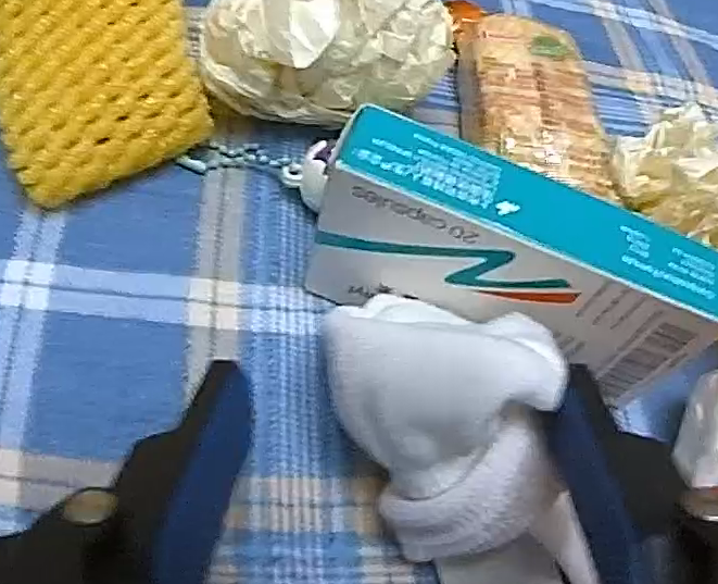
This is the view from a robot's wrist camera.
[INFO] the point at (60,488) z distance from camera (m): 0.127
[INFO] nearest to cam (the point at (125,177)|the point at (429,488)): point at (429,488)
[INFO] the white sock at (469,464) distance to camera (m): 0.118
